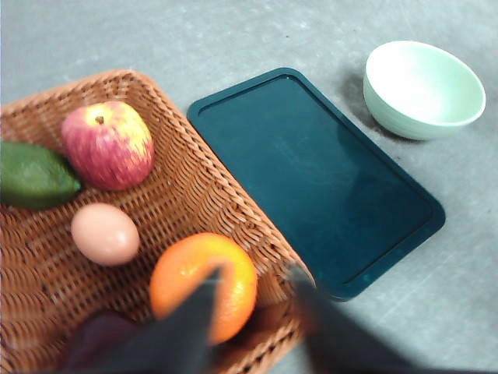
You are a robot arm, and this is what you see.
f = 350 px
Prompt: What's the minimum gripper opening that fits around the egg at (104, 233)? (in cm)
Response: 5.6 cm

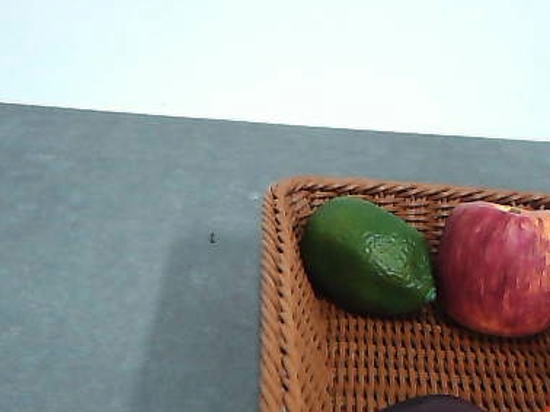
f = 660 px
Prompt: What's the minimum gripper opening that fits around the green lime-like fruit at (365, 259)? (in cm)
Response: 8.2 cm

